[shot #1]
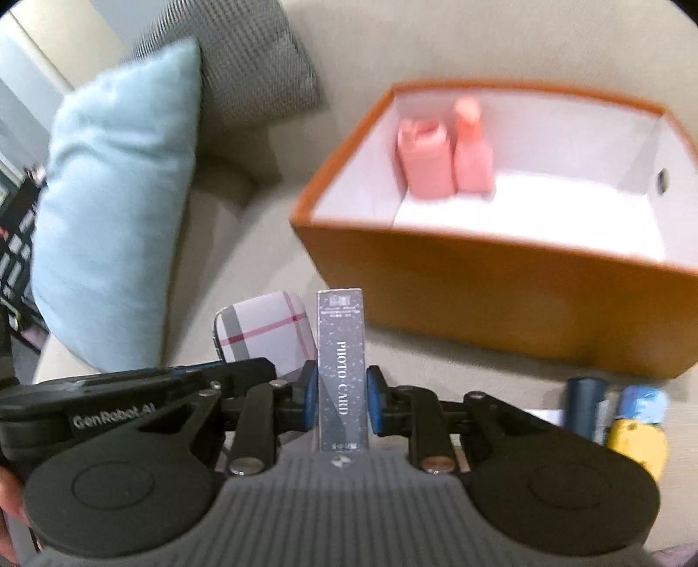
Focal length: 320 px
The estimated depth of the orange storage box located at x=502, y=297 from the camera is 18 cm.
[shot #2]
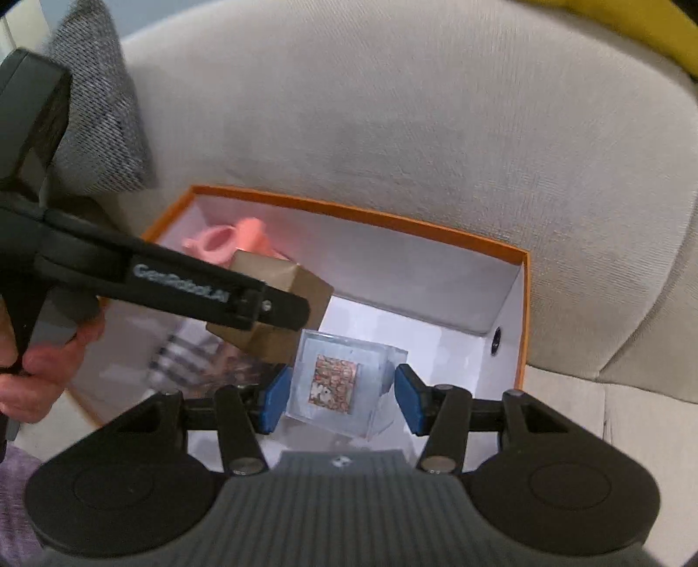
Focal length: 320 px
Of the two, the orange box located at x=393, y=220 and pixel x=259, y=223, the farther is pixel x=259, y=223.
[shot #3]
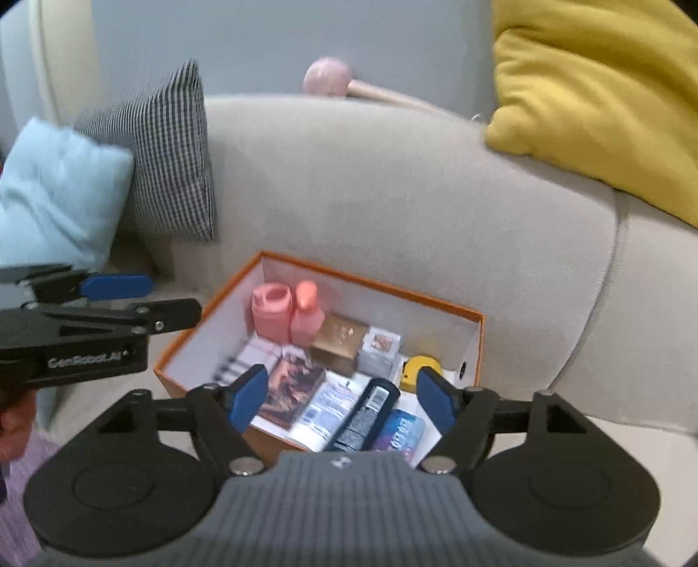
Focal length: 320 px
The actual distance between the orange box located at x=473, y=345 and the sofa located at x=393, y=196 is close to 19 cm.
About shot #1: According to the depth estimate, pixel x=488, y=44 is 21 cm from the camera.
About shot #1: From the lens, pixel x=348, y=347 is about 13 cm away.
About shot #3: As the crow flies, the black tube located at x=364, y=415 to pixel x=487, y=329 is 17 cm.
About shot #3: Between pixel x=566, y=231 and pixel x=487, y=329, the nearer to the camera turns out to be pixel x=566, y=231.
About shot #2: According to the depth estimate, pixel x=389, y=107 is 18 cm from the camera.
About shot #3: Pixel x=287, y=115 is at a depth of 37 cm.
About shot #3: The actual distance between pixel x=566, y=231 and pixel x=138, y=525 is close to 37 cm.
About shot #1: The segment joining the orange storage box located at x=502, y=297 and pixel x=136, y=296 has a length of 36 cm.
